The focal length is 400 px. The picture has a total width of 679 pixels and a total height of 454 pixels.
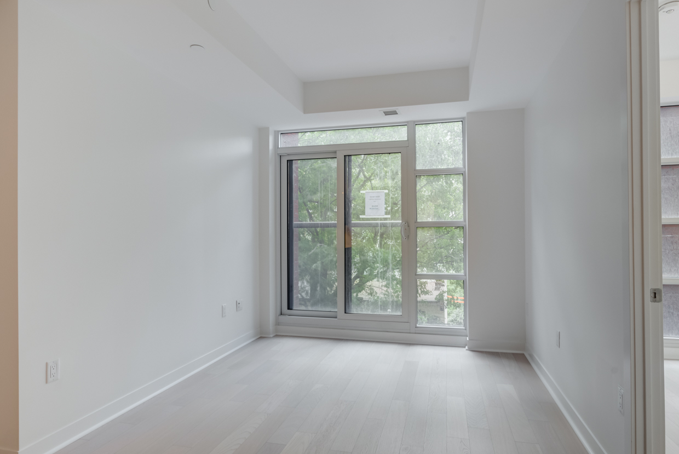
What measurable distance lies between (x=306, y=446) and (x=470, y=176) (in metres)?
2.99

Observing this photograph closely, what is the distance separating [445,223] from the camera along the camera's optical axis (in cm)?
439

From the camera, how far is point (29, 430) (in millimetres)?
2094

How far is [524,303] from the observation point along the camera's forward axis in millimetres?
3991

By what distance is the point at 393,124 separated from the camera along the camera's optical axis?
4.56m

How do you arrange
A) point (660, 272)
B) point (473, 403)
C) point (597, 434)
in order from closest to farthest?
1. point (660, 272)
2. point (597, 434)
3. point (473, 403)

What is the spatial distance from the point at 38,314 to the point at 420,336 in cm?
341

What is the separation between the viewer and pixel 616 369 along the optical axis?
1845 mm

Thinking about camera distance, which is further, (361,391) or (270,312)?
(270,312)

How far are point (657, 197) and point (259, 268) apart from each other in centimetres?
383

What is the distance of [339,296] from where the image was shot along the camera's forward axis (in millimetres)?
4650

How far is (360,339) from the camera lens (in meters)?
4.54

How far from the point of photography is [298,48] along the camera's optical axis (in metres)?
3.41

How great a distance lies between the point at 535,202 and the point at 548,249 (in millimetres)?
614

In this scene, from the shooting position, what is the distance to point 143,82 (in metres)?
2.95

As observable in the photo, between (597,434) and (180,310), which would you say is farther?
(180,310)

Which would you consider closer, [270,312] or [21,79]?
[21,79]

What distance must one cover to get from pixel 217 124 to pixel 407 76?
1.87 metres

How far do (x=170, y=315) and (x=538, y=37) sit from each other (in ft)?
10.7

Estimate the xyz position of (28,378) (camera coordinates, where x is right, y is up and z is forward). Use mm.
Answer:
(-1607, -784, 2096)

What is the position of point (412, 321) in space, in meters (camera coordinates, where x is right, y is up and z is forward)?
(0.81, -1.05, 4.45)

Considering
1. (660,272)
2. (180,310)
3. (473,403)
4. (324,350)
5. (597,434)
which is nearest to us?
(660,272)

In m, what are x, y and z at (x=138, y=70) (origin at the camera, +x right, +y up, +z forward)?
(-1.42, 1.10, 2.91)
